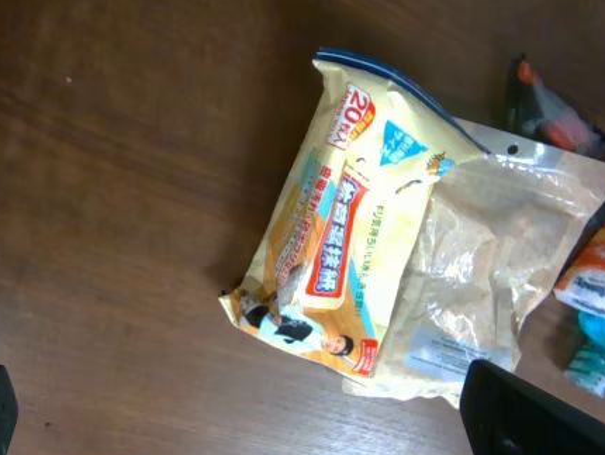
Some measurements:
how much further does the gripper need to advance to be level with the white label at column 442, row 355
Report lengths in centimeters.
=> The white label at column 442, row 355 is 20.1cm ahead.
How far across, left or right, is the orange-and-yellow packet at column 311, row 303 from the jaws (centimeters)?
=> 4.6cm right or so.
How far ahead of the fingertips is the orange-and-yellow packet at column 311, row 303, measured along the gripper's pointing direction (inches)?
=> 6.9in forward.
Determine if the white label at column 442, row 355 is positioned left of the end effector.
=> No.
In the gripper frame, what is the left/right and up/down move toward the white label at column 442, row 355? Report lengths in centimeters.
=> Shift 15.4cm right and 17.0cm down.
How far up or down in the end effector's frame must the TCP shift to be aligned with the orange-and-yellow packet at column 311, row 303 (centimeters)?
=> Shift 10.4cm down.
